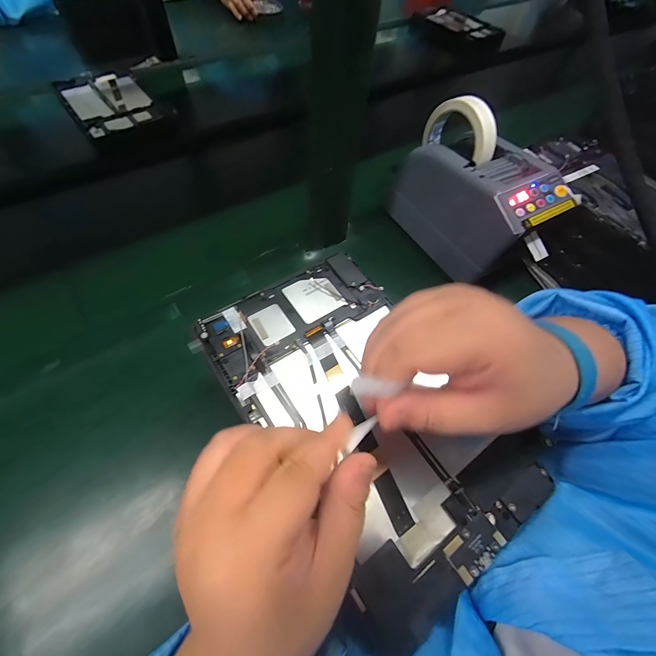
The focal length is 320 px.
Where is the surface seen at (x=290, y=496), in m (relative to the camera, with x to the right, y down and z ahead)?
(-0.015, 0.068, 0.127)

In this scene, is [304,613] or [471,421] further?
[471,421]

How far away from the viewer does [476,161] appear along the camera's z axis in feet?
1.27

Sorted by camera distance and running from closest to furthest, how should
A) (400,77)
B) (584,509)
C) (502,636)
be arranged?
(502,636), (584,509), (400,77)

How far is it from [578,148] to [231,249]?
1.890ft

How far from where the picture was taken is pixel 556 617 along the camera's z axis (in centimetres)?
14.3

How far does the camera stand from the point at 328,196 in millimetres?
459

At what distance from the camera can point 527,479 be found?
0.21m

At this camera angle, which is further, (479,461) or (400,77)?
(400,77)

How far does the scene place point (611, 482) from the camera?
0.21 meters

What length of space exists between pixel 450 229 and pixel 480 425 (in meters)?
0.33

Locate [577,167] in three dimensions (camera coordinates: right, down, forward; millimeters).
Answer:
(346, -222, 438)

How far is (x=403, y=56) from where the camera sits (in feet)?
4.26

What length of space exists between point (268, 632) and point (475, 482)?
0.15 m

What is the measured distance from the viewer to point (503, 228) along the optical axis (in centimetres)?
34.8

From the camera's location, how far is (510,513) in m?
0.20

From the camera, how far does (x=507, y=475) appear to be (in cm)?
21.0

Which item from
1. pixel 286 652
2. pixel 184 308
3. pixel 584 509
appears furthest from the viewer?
pixel 184 308

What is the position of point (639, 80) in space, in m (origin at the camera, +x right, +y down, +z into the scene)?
(0.448, -0.355, 0.453)

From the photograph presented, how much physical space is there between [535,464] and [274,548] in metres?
0.19

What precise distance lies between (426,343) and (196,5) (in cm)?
159.9

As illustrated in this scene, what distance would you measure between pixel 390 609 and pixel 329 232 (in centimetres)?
40.9

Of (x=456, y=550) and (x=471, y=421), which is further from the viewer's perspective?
(x=456, y=550)
